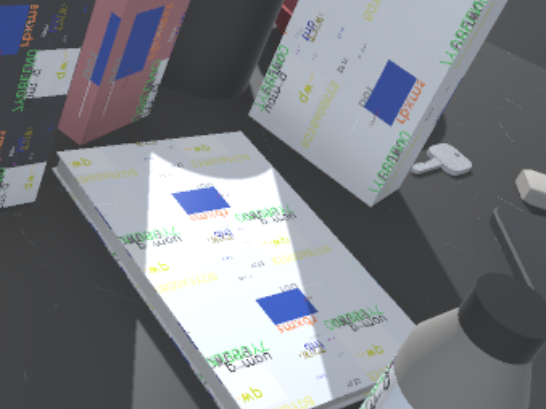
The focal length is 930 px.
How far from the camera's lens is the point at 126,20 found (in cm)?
43.9

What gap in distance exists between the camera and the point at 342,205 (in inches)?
20.75

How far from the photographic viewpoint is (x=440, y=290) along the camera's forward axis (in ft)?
1.638

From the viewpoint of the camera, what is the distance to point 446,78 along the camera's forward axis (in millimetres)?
490

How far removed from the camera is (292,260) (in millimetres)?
453

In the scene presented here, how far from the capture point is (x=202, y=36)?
20.98 inches

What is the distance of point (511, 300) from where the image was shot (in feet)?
1.038

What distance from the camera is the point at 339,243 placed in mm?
478

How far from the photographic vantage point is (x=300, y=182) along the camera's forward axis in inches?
20.82
